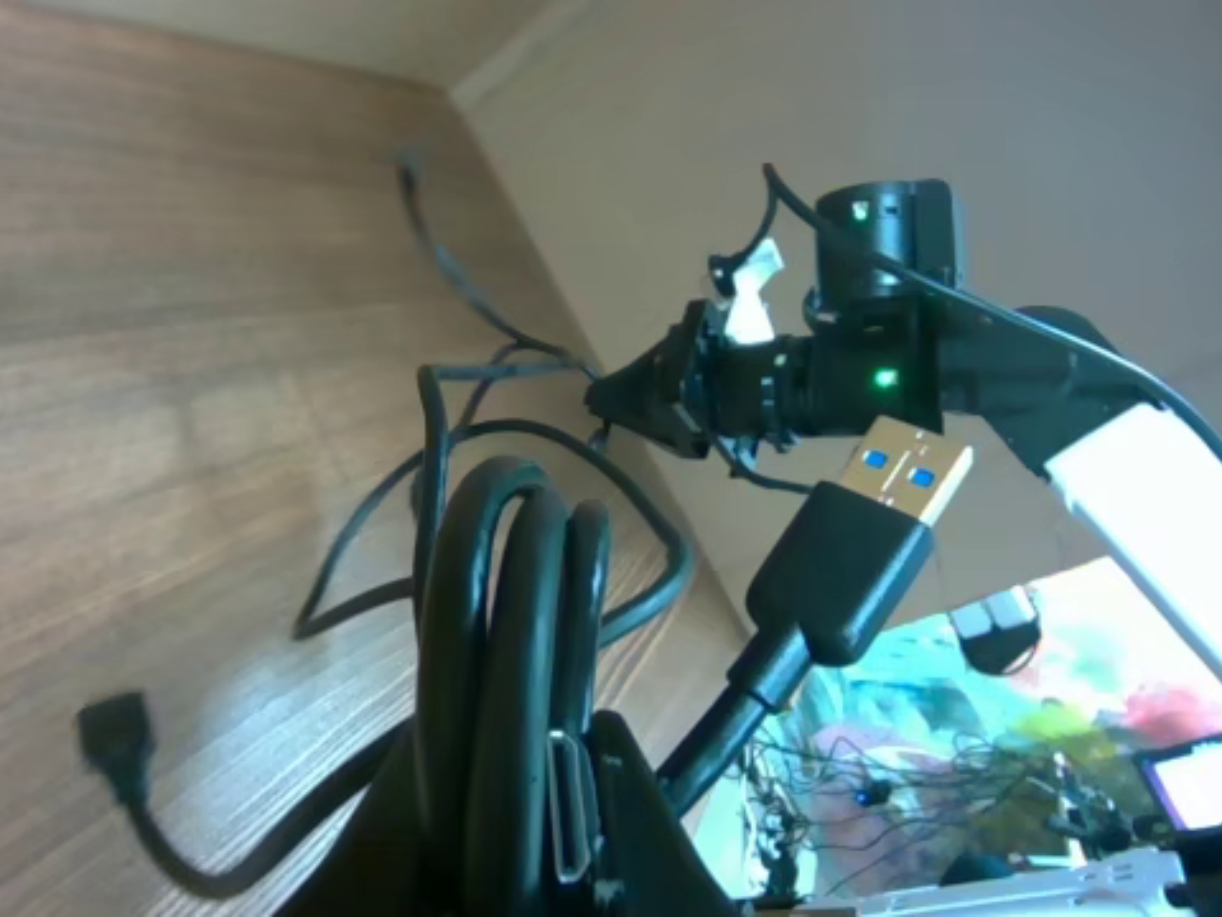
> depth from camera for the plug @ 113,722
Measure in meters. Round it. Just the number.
0.39
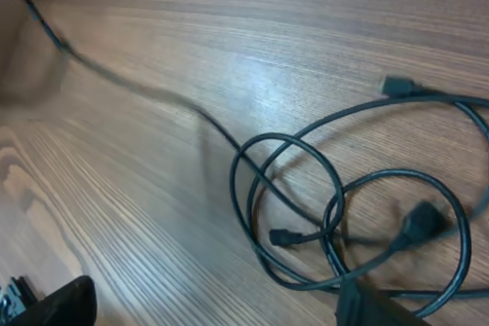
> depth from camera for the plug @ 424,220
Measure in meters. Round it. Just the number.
0.25
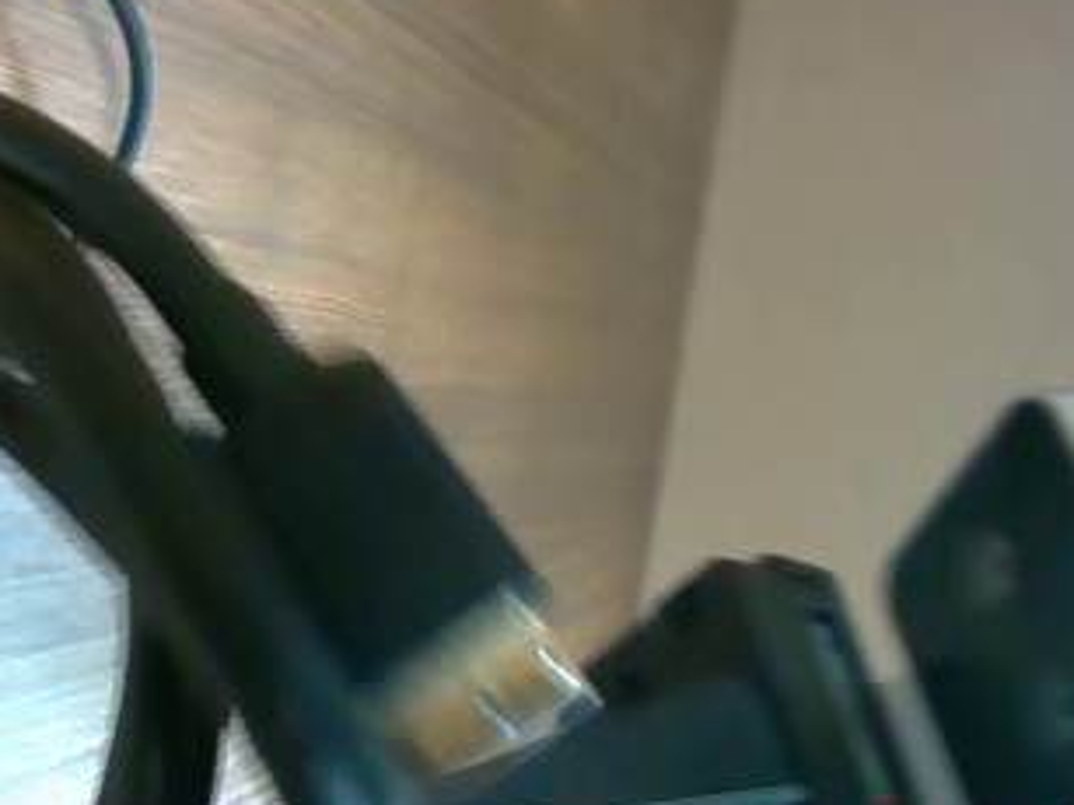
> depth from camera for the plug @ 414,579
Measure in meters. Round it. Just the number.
0.08
